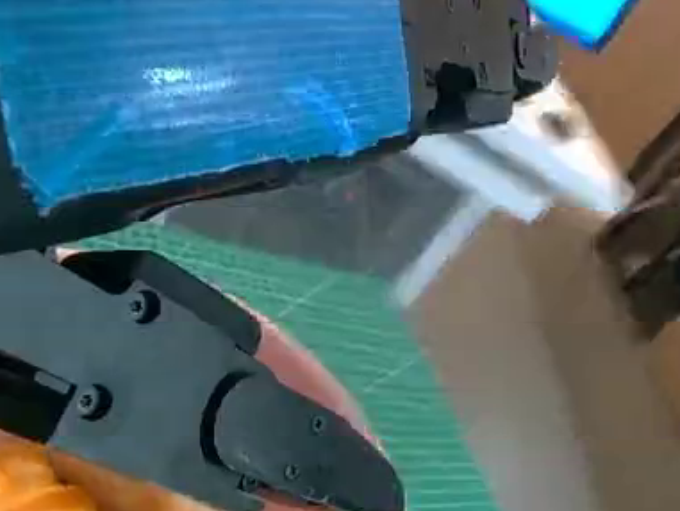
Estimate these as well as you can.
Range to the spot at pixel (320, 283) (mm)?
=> 522 mm.
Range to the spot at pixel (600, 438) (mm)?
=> 1877 mm.
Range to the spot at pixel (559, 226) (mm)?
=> 3035 mm.
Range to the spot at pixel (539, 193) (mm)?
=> 1102 mm.
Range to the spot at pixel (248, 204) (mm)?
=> 1173 mm.
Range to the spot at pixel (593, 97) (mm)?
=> 3183 mm.
